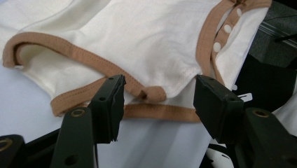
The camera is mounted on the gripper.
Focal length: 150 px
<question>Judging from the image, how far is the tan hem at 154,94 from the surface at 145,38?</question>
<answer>5.9cm</answer>
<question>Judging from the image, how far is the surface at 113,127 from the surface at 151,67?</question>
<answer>6.3cm</answer>
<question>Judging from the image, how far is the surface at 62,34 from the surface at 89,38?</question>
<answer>2.2cm</answer>
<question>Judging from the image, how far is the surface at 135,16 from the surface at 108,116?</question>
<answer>11.4cm</answer>
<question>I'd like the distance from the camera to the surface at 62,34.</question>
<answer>12.3cm</answer>
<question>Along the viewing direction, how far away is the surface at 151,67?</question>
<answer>12.2cm</answer>
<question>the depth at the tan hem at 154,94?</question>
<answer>10.6cm</answer>
